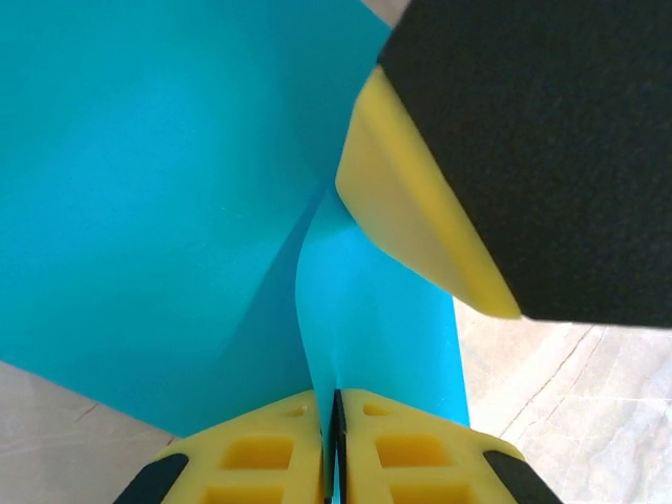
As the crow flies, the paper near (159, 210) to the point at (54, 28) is 35mm.
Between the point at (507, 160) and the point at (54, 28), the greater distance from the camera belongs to the point at (54, 28).
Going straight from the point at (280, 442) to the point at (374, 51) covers 81mm.
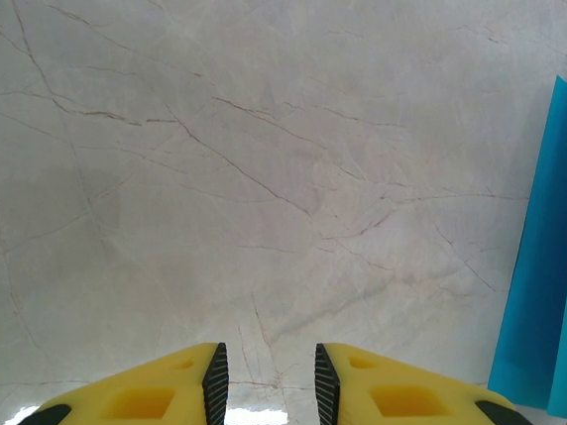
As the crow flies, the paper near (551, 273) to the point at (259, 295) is 188mm.
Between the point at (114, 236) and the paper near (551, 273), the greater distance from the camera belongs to the paper near (551, 273).
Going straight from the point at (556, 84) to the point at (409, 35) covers 119mm.
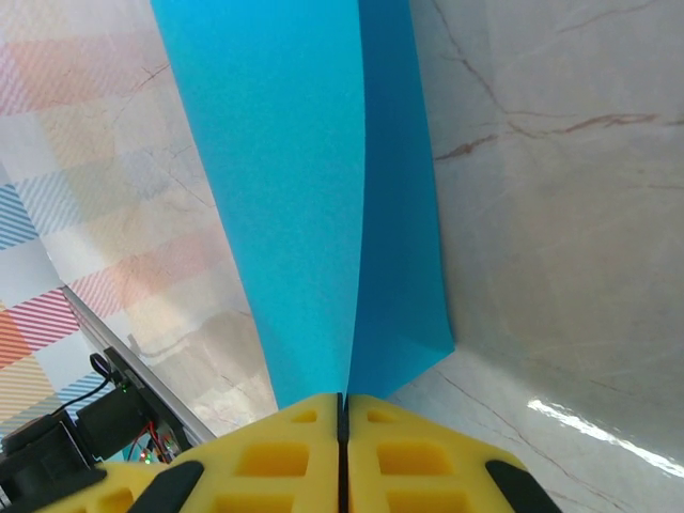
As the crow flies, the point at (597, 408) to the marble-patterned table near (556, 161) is 49mm.
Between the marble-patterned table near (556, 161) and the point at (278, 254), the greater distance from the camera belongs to the point at (278, 254).
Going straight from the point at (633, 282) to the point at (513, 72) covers 39mm.
